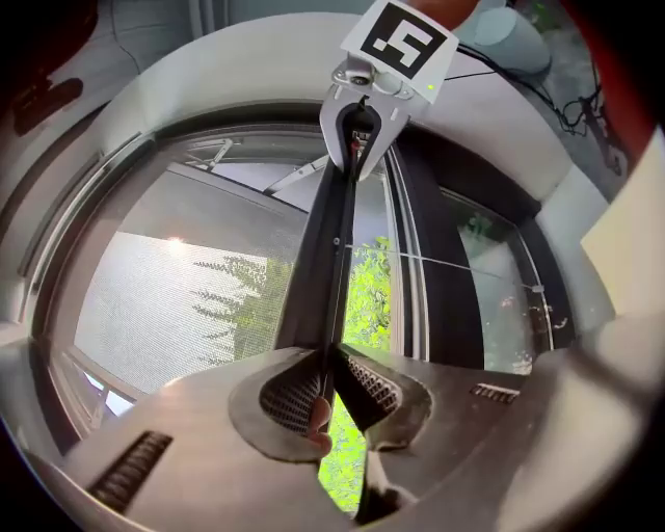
[INFO] true distance pixel x=314, y=292 to pixel x=437, y=318 (cm): 10.9
[INFO] pixel x=362, y=268 distance from lens (cm): 66.7
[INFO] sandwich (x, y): Not in this picture.
